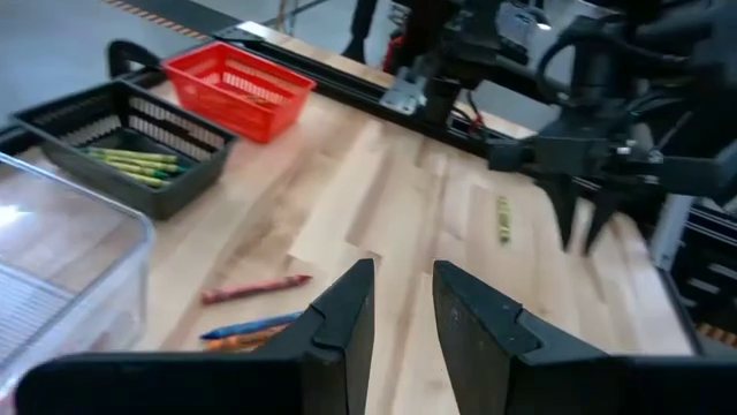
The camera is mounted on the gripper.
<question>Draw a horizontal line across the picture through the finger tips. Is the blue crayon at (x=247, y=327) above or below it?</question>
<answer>below</answer>
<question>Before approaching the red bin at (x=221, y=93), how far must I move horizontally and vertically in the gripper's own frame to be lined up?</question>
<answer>0.187 m left / 0.036 m up</answer>
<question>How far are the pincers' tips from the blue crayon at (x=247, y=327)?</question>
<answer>0.219 m</answer>
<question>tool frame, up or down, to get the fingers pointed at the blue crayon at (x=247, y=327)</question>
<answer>down</answer>
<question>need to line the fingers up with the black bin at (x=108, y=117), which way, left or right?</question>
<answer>left</answer>
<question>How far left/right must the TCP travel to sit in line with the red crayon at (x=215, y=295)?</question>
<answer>0.137 m left</answer>
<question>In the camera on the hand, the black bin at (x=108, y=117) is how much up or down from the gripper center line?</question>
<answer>0.015 m up</answer>
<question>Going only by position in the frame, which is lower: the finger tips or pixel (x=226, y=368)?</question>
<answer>pixel (x=226, y=368)</answer>
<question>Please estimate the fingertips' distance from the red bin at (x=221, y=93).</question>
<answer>0.404 m</answer>
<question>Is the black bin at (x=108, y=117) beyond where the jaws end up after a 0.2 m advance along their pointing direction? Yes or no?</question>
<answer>yes</answer>
